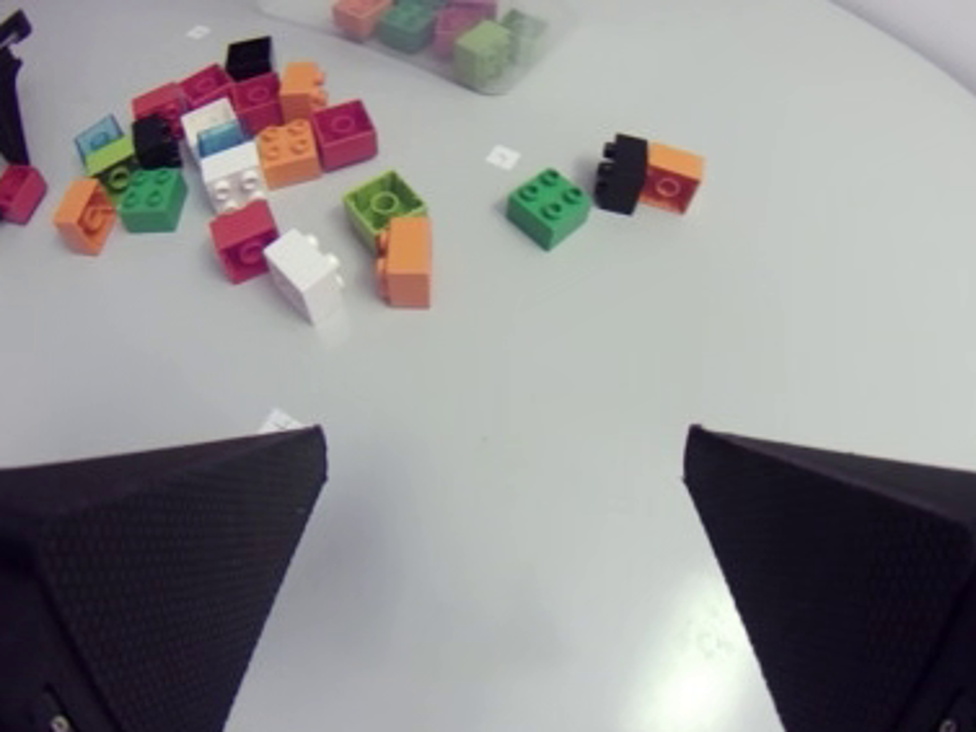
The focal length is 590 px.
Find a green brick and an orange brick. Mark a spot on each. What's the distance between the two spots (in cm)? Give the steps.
Green brick: pixel (544, 203), depth ≈ 29.8 cm
Orange brick: pixel (407, 239), depth ≈ 26.3 cm
Offset across the image ≈ 6.7 cm
Depth offset = 29.8 - 26.3 = 3.5 cm
Distance = sqrt(offset across the image^2 + depth offset^2) = sqrt(6.7^2 + 3.5^2) = 7.6 cm
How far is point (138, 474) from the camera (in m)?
0.056
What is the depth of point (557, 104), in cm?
37.1
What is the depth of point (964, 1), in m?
0.450
